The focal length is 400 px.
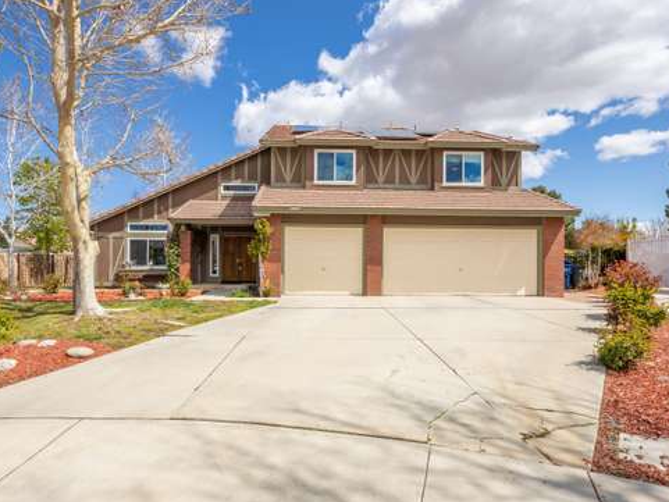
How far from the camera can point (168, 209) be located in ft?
57.8

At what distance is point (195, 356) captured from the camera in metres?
5.65

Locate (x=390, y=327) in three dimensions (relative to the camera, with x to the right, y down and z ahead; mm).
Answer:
(1103, 1535, 7997)

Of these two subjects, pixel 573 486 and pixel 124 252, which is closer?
pixel 573 486

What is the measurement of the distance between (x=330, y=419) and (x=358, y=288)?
10.7 metres

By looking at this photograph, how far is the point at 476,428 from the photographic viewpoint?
3.43 metres

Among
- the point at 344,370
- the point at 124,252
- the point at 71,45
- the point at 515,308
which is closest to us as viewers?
the point at 344,370

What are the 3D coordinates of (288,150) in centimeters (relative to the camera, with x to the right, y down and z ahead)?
(-188, -405, 1602)

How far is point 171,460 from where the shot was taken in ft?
9.20

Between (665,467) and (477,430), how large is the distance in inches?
48.7

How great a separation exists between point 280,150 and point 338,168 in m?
2.50

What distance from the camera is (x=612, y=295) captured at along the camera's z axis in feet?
22.3

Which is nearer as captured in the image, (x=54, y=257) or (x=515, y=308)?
(x=515, y=308)

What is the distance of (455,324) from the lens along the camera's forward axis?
839cm

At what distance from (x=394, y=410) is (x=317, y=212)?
34.2 ft

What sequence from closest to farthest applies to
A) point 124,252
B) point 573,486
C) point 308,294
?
point 573,486 → point 308,294 → point 124,252

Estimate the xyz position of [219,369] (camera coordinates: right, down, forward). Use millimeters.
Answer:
(-1485, 1514, 5021)

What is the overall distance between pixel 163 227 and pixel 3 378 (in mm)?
13579

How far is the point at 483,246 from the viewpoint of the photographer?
47.8 ft

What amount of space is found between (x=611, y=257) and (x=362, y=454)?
1882cm

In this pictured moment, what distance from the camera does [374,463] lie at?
282cm

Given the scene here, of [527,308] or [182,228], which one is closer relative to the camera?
[527,308]

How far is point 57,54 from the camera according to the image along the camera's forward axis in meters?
8.07
